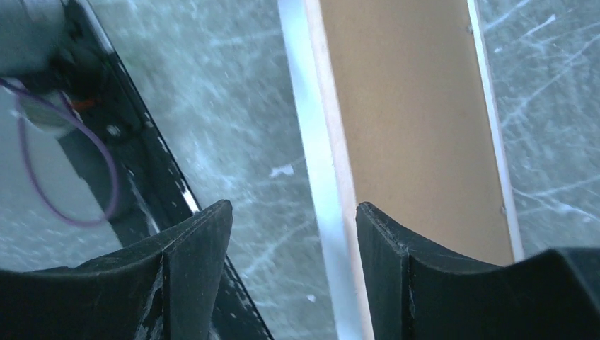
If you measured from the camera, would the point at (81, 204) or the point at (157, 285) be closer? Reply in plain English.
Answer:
Depth-wise, of the point at (81, 204) and the point at (157, 285), the nearer is the point at (157, 285).
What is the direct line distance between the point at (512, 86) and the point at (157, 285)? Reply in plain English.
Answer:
The straight-line distance between the point at (512, 86) and the point at (157, 285) is 481 mm.
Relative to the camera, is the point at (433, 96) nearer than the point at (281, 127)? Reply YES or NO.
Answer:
YES
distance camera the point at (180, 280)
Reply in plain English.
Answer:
The depth of the point at (180, 280) is 89 mm.
